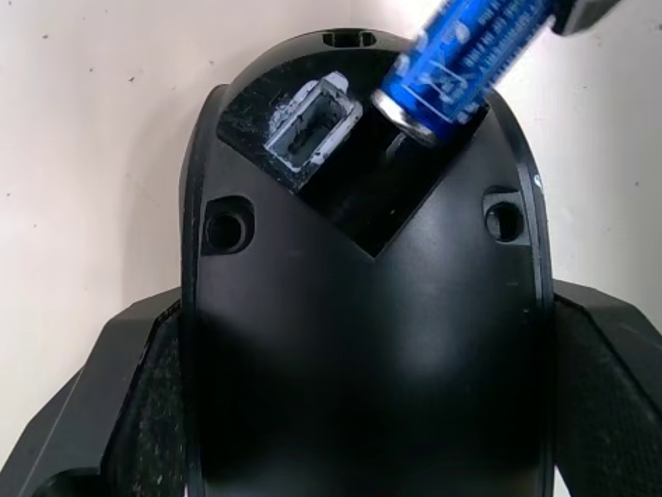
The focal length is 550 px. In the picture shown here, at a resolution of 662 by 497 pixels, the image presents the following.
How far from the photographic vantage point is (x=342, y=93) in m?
0.081

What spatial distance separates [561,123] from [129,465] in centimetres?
9.8

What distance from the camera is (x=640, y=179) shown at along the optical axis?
10.9cm

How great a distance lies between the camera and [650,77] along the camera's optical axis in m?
0.112

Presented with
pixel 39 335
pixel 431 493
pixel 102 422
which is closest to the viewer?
pixel 102 422

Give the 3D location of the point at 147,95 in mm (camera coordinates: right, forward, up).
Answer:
(-36, 108, 30)

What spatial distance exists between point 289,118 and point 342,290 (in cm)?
2.6

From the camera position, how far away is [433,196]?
0.268 feet

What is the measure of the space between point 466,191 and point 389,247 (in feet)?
0.046

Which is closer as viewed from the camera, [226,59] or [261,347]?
[261,347]

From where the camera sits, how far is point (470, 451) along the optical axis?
8.1 cm

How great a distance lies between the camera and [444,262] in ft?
0.267

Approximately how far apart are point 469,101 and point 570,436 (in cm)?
5.1

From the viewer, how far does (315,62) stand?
0.271ft

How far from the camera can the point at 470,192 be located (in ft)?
0.269

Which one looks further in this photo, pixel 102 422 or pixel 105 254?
pixel 105 254

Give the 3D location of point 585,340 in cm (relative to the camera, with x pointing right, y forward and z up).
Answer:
(3.4, 7.5, -1.2)
